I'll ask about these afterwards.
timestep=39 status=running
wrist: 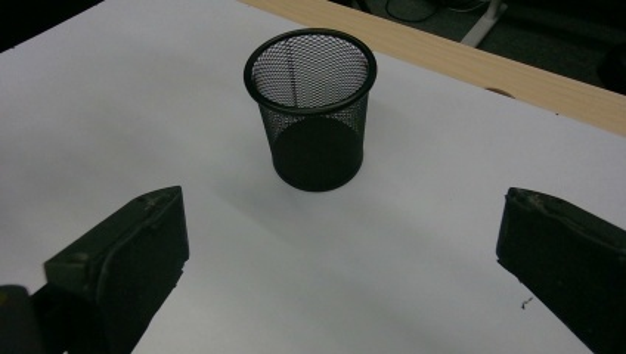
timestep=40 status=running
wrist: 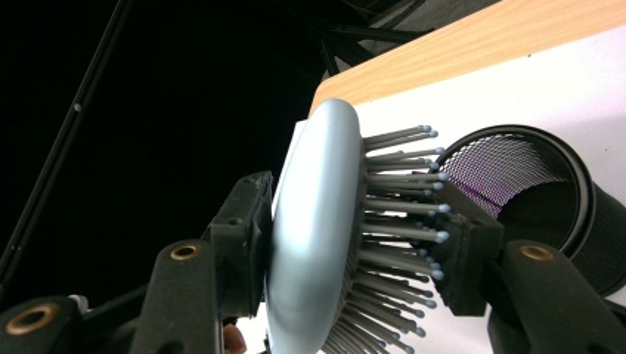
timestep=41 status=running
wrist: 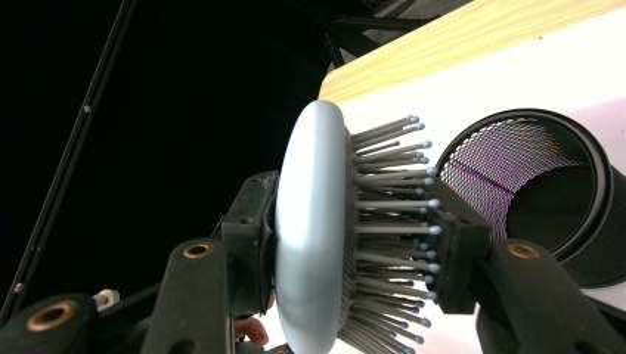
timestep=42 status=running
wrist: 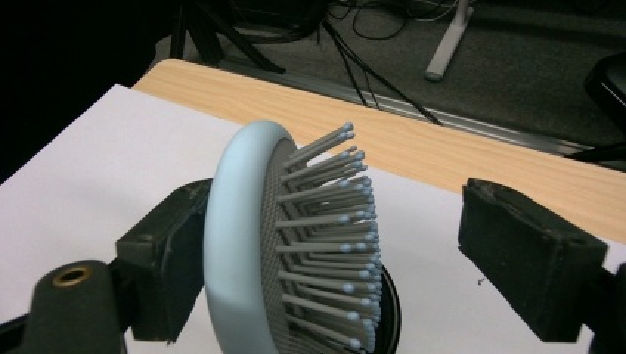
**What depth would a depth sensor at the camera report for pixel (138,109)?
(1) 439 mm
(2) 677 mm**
1

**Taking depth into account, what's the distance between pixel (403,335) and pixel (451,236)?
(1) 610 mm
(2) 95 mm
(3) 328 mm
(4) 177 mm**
2

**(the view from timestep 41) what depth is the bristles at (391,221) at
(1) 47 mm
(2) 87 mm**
2

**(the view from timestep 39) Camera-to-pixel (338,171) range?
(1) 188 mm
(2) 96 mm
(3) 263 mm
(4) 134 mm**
3

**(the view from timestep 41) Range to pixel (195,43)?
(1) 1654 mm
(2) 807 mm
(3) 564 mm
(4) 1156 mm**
4

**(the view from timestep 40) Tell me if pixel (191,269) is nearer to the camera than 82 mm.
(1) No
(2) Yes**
2

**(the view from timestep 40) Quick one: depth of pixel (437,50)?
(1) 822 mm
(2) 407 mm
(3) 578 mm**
2

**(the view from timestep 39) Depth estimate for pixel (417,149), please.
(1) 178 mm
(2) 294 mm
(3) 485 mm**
2

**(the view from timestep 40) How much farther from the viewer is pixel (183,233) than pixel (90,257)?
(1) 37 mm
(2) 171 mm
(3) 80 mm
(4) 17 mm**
2

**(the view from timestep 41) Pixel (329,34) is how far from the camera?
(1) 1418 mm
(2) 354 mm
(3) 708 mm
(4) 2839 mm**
1

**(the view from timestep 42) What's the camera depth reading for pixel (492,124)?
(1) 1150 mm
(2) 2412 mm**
1

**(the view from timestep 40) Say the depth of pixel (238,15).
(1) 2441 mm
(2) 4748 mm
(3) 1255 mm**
3

